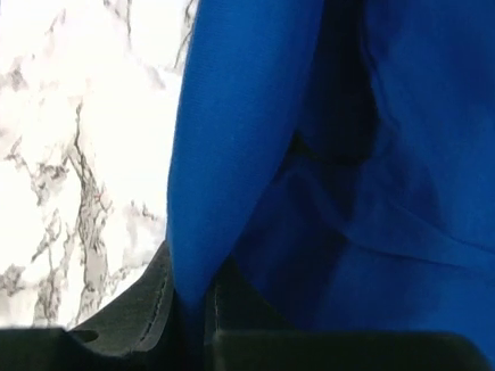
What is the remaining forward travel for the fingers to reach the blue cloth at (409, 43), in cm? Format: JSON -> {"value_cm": 4.1}
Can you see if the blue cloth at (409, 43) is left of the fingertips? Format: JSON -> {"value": false}
